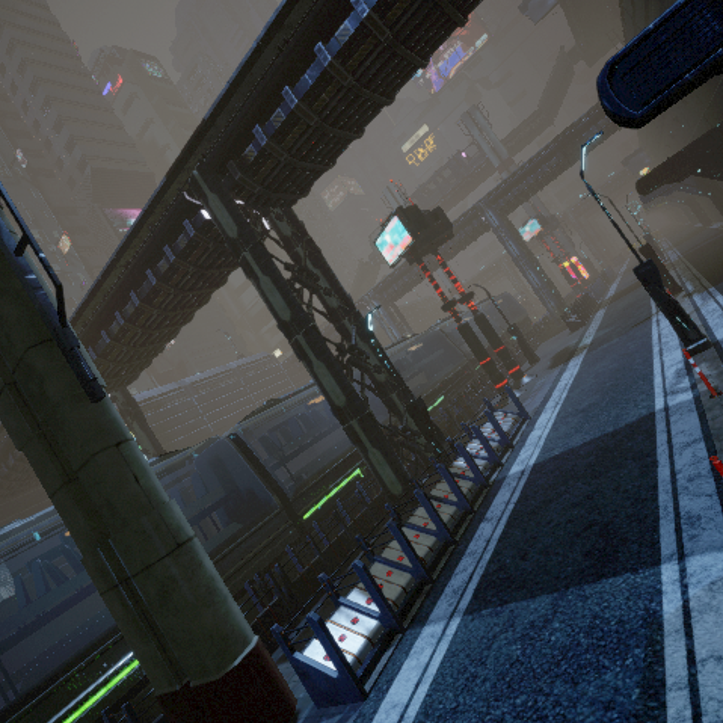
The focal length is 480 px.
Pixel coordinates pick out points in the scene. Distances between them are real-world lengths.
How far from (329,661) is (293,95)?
1237 centimetres

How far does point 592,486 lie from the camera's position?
26.9 ft

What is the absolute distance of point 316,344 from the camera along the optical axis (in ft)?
45.9

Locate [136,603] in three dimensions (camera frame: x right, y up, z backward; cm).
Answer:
(-344, -369, -748)

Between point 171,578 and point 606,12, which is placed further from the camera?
point 606,12

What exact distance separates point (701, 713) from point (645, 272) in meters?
10.0

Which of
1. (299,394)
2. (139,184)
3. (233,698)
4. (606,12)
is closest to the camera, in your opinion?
(233,698)

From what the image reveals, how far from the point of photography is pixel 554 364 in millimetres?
22491

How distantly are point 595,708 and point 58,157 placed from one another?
2996 inches

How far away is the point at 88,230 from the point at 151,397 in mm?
34059

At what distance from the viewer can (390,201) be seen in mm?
68260

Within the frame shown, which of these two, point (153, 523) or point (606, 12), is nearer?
point (153, 523)

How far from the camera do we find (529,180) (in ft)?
122

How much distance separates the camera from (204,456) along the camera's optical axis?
14.7 metres

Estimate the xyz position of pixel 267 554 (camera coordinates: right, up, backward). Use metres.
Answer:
(-2.44, -5.03, -12.68)

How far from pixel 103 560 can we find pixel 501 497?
7.55m

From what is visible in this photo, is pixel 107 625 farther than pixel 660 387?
No

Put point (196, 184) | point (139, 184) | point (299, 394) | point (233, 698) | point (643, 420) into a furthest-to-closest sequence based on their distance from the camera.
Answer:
point (139, 184) > point (299, 394) > point (196, 184) > point (643, 420) > point (233, 698)

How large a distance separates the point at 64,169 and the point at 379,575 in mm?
71100

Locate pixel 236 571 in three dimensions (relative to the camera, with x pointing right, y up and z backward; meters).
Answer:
(-3.05, -5.10, -11.85)

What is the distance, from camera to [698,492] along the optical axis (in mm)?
6183

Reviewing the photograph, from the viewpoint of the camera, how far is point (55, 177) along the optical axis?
206 ft

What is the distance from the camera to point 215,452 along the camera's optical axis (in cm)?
1444
